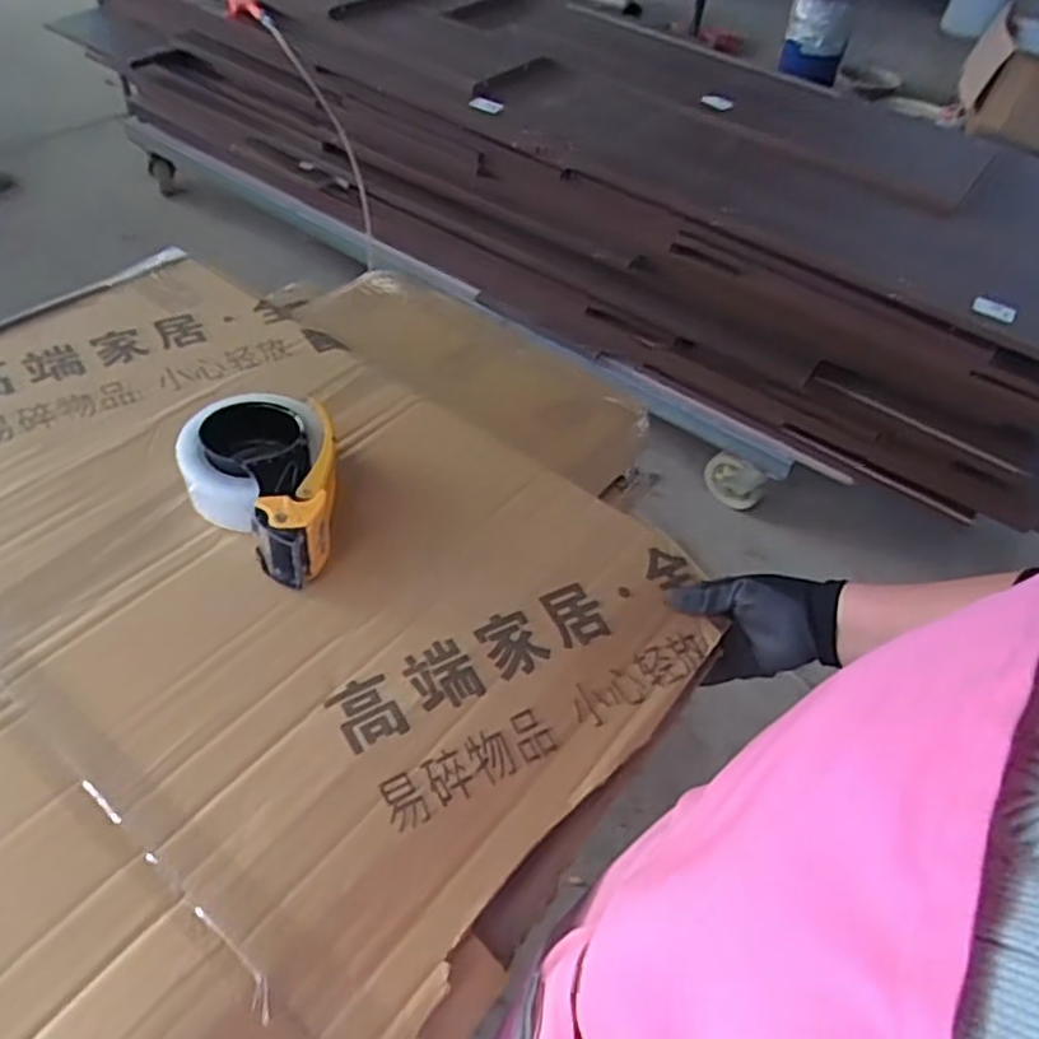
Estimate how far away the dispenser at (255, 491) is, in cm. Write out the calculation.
Endpoints: (283, 395), (283, 585)
Physical span: about 15.0 cm
Span in the image = 585 - 395 = 190 px
Focal length: about 770 px
Distance from the camera = focal length * physical span / span in the image = 770 * 15.0 / 190 = 60.8 cm
